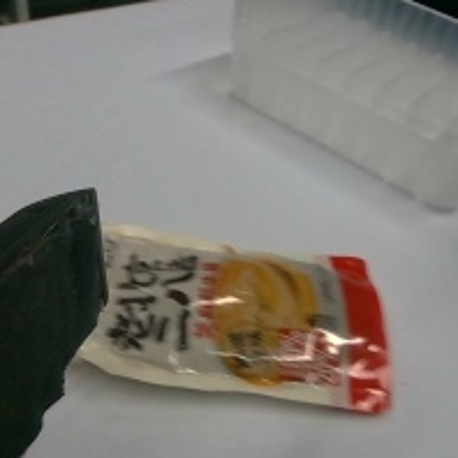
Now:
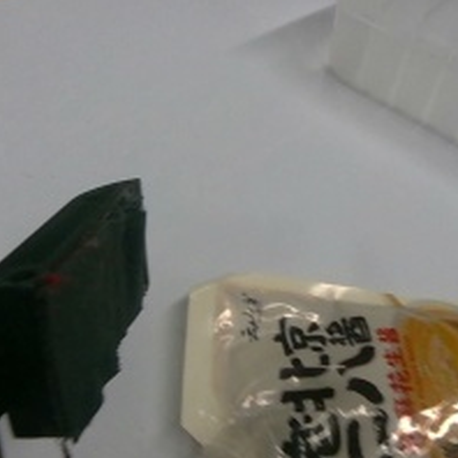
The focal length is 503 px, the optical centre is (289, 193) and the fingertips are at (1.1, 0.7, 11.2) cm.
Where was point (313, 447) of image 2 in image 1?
[130, 332]
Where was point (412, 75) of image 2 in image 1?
[288, 95]
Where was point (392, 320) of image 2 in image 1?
[220, 259]
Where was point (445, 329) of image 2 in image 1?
[259, 266]
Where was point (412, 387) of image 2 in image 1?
[216, 297]
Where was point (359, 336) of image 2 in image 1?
[187, 266]
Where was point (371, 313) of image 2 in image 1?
[205, 255]
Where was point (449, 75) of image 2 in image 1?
[314, 95]
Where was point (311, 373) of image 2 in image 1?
[140, 286]
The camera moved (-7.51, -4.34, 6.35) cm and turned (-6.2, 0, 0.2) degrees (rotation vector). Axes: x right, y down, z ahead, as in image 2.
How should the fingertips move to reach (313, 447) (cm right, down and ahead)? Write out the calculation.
Match in image 1: (130, 332)
Lens distortion: small
Without the rotation = (130, 332) rotated by (6.2, 0, -0.2) degrees = (134, 275)
Disparity in x = 134 - 313 = -179 px
Pixels from centre = 134 - 289 = -155 px
Depth = (focal length * move right - pixels from centre * move ahead) / disparity = (503 * (-7.51) - (-155) * 6.35) / (-179) = (-3777.53 - (-984.25)) / (-179) = -2793.28 / (-179) = 15.6 cm
Right of the camera = (x - centre x) * depth / focal length = (313 - 289) * 15.6 / 503 = 0.7 cm
Down from the camera = (y - centre y) * depth / focal length = (447 - 193) * 15.6 / 503 = 7.9 cm
Offset = (right, down, depth) - fingertips = (0.7, 7.9, 15.6) - (1.1, 0.7, 11.2) = (-0.4, 7.2, 4.4) cm
Between the fingers? no
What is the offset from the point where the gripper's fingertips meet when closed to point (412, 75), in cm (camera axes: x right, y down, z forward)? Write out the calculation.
Match in image 1: (288, 95)
Lens distortion: small
Without the rotation = (288, 95) rotated by (6.2, 0, -0.2) degrees = (288, 37)
Disparity in x = 288 - 412 = -124 px
Pixels from centre = 288 - 289 = -1 px
Depth = (focal length * move right - pixels from centre * move ahead) / disparity = (503 * (-7.51) - (-1) * 6.35) / (-124) = (-3777.53 - (-6.35)) / (-124) = -3771.18 / (-124) = 30.4 cm
Right of the camera = (x - centre x) * depth / focal length = (412 - 289) * 30.4 / 503 = 7.4 cm
Down from the camera = (y - centre y) * depth / focal length = (75 - 193) * 30.4 / 503 = -7.1 cm
Offset = (right, down, depth) - fingertips = (7.4, -7.1, 30.4) - (1.1, 0.7, 11.2) = (6.3, -7.8, 19.2) cm
Between the fingers? no
